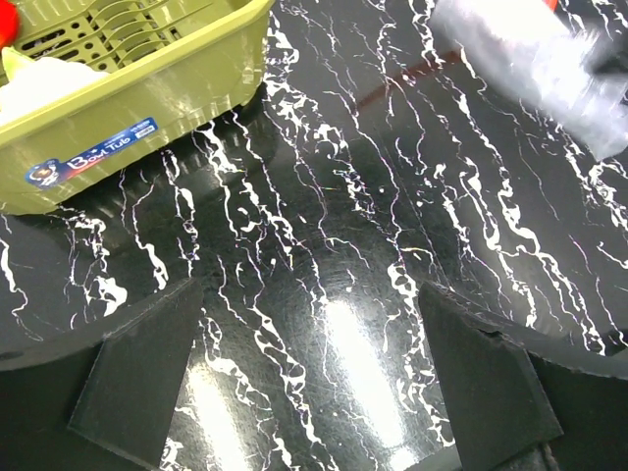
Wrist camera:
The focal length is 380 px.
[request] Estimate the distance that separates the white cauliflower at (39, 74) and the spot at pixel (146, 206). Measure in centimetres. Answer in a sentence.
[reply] distance from the white cauliflower at (39, 74) to the spot at pixel (146, 206) is roughly 15.6 cm
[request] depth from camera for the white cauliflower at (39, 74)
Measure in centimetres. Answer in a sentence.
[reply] The estimated depth of the white cauliflower at (39, 74) from the camera is 35.9 cm.
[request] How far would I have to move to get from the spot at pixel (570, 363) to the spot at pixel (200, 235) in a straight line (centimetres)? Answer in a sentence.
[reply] A string stretched from the spot at pixel (570, 363) to the spot at pixel (200, 235) would measure 39.8 cm.
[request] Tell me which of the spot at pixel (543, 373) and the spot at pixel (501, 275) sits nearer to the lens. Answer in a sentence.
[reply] Comparing the spot at pixel (543, 373) with the spot at pixel (501, 275), the nearer to the camera is the spot at pixel (543, 373).
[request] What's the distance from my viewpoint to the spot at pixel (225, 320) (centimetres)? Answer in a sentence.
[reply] Relative to the camera, the spot at pixel (225, 320) sits at a depth of 41.0 cm.
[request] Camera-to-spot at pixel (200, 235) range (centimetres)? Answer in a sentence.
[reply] Relative to the camera, the spot at pixel (200, 235) sits at a depth of 42.7 cm.
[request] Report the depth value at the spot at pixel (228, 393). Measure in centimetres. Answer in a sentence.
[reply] The spot at pixel (228, 393) appears at a camera distance of 39.5 cm.
